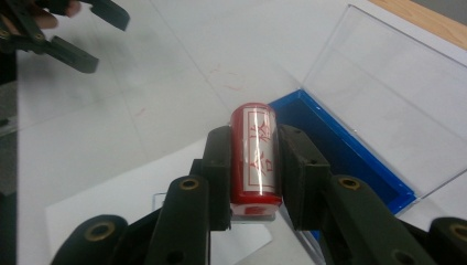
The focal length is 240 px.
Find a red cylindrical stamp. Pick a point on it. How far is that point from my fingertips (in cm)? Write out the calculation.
Where the fingertips would meet: pixel (252, 146), depth: about 11.2 cm
Red cylindrical stamp: pixel (254, 192), depth: about 8.3 cm
Forward = object depth - fingertip depth = 8.3 - 11.2 = -2.9 cm
Right of the fingertips: about -0.1 cm
Down from the fingertips: about 1.4 cm
Total distance = sqrt(forward^2 + right^2 + down^2) = sqrt((-2.9)^2 + (-0.1)^2 + 1.4^2) = 3.2 cm
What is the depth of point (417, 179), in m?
0.20
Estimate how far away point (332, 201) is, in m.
0.07
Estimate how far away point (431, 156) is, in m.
0.21
